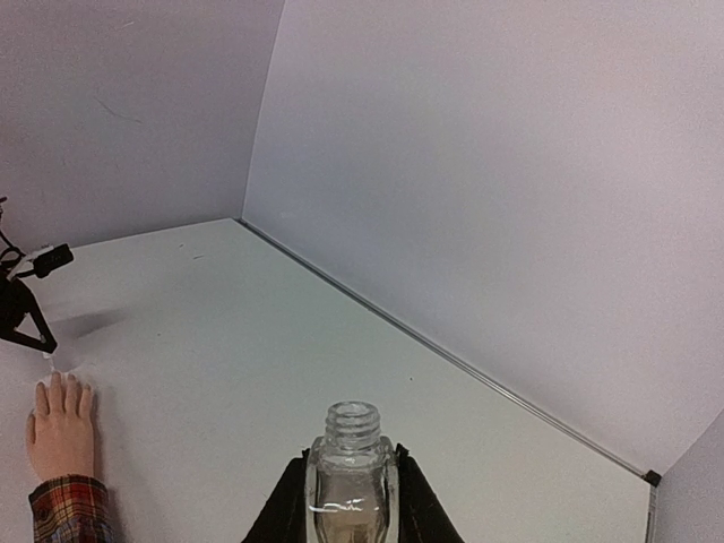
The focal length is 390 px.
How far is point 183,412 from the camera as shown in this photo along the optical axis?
1.415ft

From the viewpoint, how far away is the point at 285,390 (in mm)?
515

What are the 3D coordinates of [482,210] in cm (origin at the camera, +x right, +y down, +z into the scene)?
(21.6, -10.3, 62.8)

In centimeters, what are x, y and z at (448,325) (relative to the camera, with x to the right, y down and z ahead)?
(17.7, 9.9, 71.3)

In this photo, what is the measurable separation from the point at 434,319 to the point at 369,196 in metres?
0.274

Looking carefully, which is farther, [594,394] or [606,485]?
[594,394]

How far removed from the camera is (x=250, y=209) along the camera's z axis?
102.6cm

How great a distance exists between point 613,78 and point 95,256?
3.167ft

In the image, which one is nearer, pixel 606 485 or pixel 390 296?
pixel 606 485

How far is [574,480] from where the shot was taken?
1.510 ft

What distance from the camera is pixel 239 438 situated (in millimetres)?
424

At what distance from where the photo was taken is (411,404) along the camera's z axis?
1.805 feet

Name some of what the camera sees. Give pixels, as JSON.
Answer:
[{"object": "open clear glass bottle", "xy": [352, 468]}]

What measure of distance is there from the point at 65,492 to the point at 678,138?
2.738 feet

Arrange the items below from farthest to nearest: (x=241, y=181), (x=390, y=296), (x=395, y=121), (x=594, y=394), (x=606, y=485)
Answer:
(x=241, y=181)
(x=390, y=296)
(x=395, y=121)
(x=594, y=394)
(x=606, y=485)

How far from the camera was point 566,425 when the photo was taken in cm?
58.6

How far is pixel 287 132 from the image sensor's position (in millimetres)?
876

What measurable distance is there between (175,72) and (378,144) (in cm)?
46.5
